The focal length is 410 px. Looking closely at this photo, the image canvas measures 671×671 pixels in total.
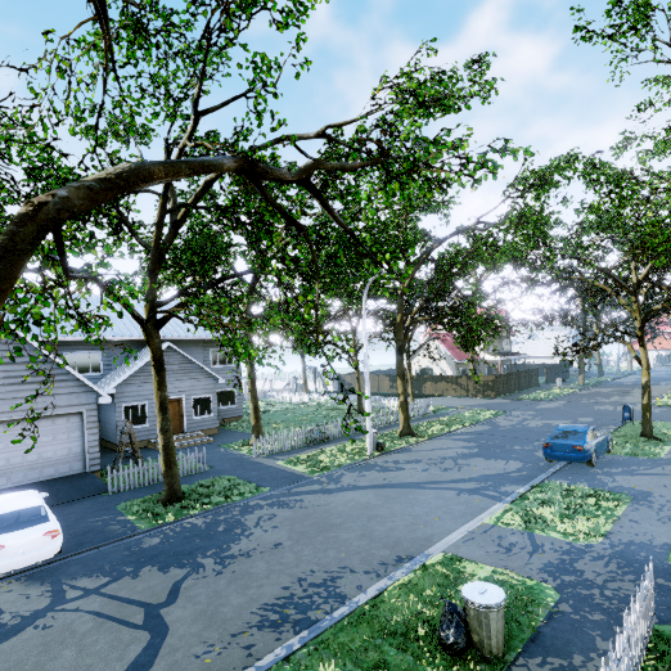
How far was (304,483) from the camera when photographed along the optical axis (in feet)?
51.5

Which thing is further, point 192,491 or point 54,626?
point 192,491

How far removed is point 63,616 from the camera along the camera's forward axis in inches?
304

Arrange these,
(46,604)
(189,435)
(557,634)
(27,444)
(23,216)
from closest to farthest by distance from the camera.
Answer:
(23,216)
(557,634)
(46,604)
(27,444)
(189,435)

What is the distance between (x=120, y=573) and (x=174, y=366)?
15698 millimetres

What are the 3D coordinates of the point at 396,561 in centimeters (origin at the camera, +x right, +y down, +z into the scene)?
(145, 542, 958)

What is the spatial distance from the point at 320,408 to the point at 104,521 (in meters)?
23.8

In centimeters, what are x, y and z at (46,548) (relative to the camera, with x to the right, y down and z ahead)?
(-711, 525, 955)

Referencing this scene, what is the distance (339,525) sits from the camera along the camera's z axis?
38.4ft

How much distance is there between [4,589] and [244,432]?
16.9 m

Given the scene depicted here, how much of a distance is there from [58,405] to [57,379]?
1.00 m

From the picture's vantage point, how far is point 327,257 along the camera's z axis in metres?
18.5

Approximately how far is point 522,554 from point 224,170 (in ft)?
33.5

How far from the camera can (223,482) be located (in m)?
15.7

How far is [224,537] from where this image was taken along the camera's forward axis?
1108cm

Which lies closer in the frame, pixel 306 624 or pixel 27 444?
pixel 306 624

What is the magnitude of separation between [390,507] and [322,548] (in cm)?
339

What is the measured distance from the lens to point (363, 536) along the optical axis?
1090 cm

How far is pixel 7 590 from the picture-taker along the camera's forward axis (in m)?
8.71

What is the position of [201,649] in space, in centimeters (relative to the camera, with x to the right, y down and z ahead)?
(-234, 546, 671)

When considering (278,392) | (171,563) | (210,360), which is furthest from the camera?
(278,392)

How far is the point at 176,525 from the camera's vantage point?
12145mm

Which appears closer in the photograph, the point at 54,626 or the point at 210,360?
the point at 54,626
